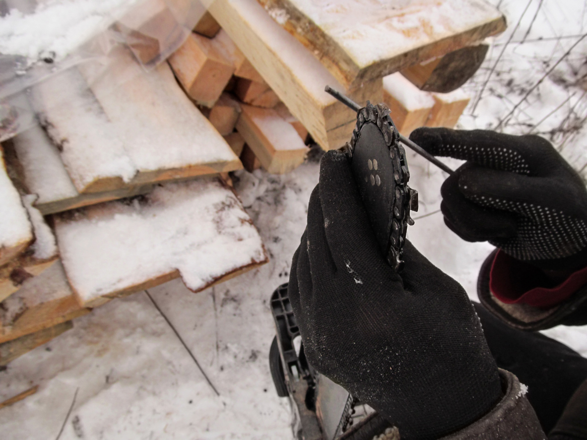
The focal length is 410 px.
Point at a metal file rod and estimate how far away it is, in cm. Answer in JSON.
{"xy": [401, 137], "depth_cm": 27.2}
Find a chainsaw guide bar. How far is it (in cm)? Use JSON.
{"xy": [382, 179], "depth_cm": 22.3}
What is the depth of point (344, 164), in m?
0.260
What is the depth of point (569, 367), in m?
0.361
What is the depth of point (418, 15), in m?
0.358
